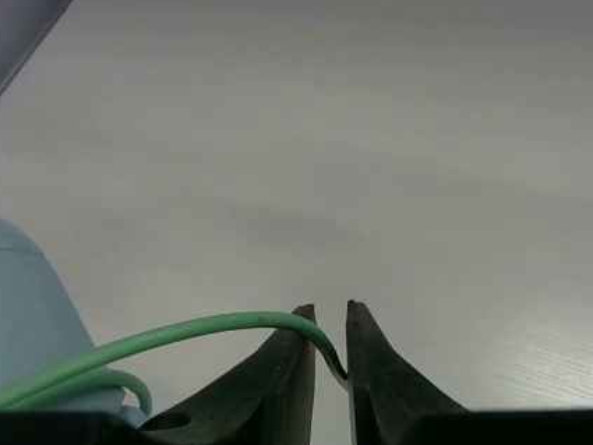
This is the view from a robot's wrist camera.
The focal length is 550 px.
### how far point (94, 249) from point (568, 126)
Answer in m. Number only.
0.430

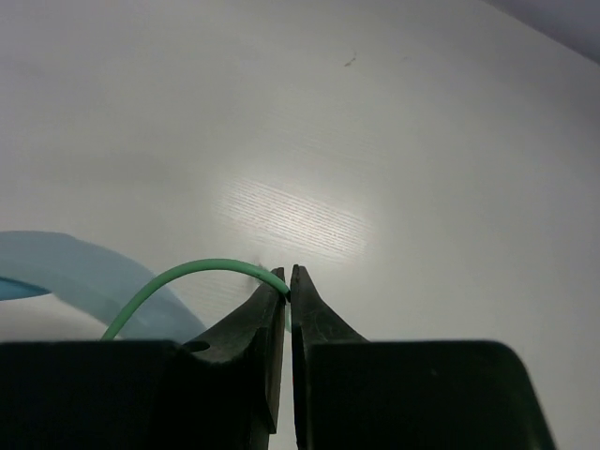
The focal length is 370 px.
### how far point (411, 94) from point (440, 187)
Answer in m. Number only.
0.122

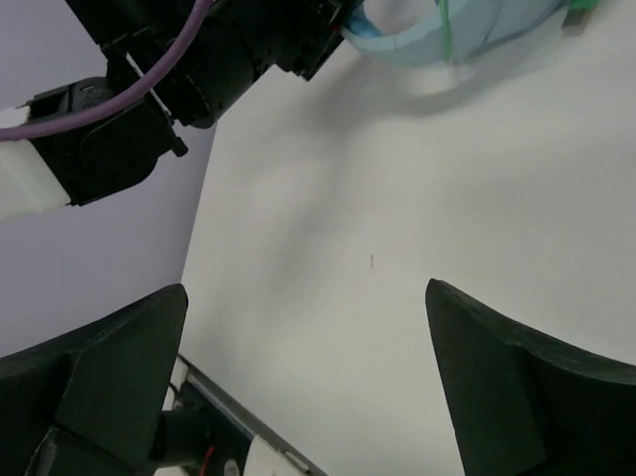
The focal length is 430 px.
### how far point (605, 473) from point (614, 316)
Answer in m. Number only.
0.196

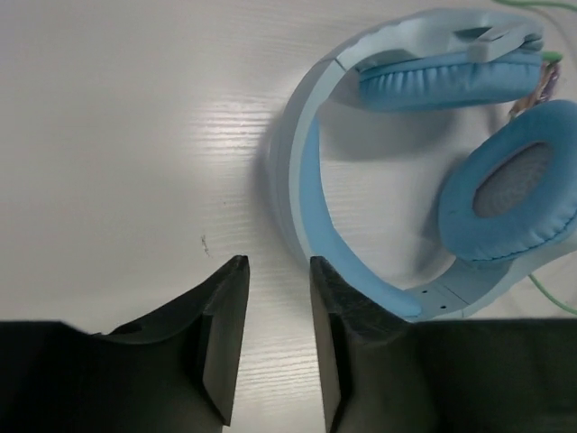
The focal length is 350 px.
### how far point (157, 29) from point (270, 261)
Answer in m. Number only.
0.165

